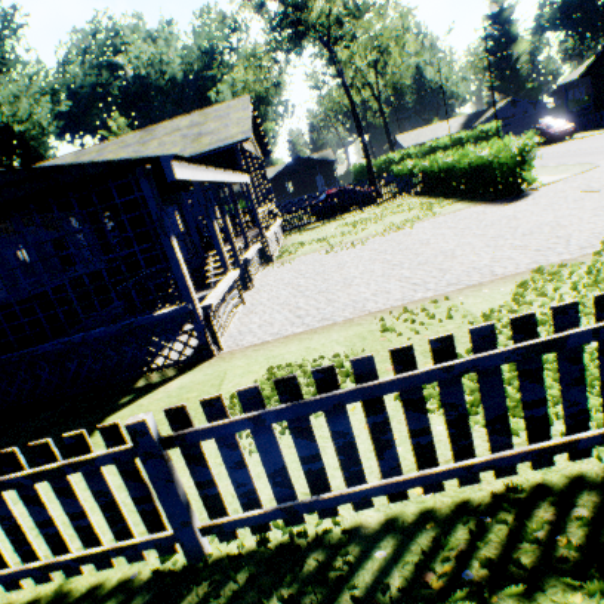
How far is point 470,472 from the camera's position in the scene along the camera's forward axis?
338 centimetres

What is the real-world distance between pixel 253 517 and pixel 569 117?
56057mm

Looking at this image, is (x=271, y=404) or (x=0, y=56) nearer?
(x=271, y=404)

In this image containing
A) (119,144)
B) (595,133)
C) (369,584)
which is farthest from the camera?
(595,133)

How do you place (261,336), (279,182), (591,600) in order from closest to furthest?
(591,600)
(261,336)
(279,182)

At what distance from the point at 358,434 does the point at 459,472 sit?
1.49 metres

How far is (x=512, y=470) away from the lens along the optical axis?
135 inches

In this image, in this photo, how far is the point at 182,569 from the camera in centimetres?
347

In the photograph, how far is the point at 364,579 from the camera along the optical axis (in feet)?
9.68

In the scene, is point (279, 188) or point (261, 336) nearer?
point (261, 336)

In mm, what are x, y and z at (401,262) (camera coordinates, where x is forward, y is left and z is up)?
(12270, -2557, 938)

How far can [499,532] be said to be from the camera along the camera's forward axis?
3.03 m

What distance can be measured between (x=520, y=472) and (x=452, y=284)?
5.84 m

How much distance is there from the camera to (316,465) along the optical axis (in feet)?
11.2

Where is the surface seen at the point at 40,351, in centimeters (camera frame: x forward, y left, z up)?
(882, 488, -96)

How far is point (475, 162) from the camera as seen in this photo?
20747 mm

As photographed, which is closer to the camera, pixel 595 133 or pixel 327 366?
pixel 327 366

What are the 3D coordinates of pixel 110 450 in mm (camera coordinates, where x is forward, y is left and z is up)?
(3378, 1406, -1102)

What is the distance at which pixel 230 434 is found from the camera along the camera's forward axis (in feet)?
10.9

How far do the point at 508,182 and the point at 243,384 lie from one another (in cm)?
1486

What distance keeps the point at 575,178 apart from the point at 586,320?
13.8 m

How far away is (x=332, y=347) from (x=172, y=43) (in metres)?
90.6

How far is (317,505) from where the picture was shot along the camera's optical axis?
346cm
